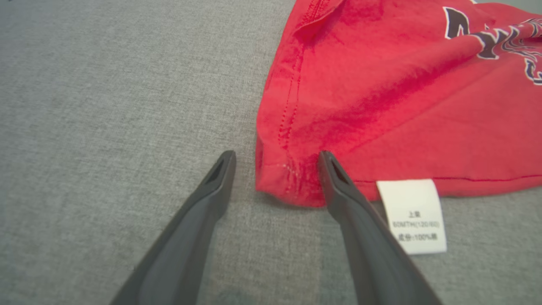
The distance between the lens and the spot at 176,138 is 10.7 cm.
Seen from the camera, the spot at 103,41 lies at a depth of 14.4 cm.
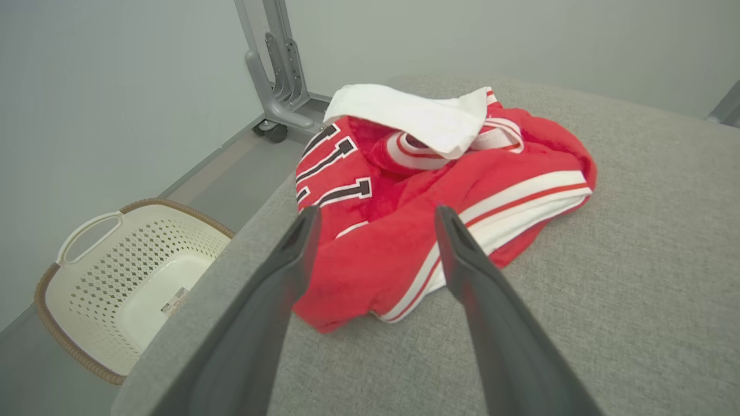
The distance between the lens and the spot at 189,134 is 62.5 cm.
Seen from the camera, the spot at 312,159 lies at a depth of 19.2 cm.
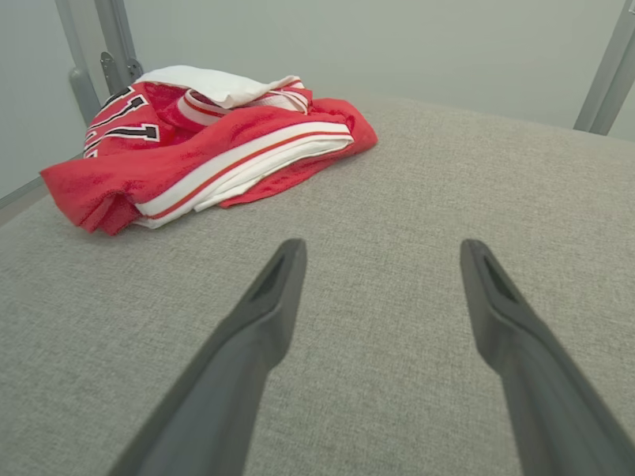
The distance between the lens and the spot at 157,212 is 24.7 cm.
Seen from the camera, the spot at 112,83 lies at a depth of 91.3 cm.
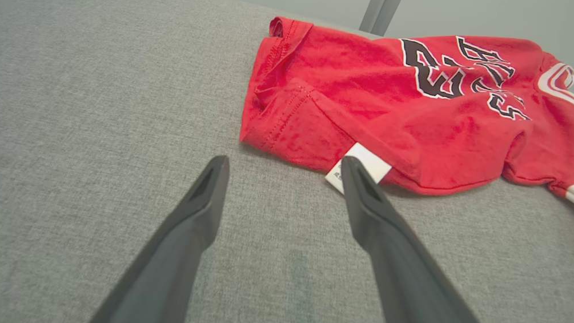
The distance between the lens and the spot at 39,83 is 17.8 cm.
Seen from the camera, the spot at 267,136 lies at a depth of 17.0 cm.
